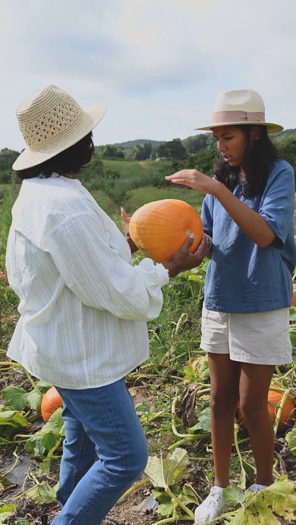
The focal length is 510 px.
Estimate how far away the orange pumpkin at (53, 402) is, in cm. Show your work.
Edges: (52, 386), (45, 422)
Physical span ~ 20.9 cm
Span in the image = sqrt((52 - 45)**2 + (422 - 386)**2) = 37 px
Depth = focal length * physical span / span in the image = 510 * 20.9 / 37 = 288.1 cm
